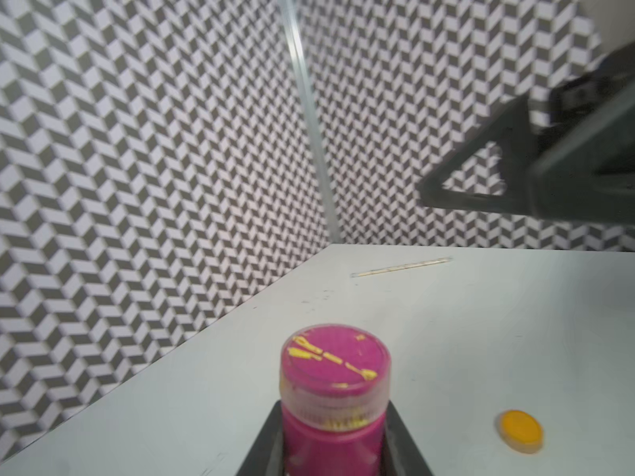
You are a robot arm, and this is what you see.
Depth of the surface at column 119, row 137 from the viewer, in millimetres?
About 460 mm.

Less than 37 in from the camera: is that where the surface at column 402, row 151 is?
Yes.

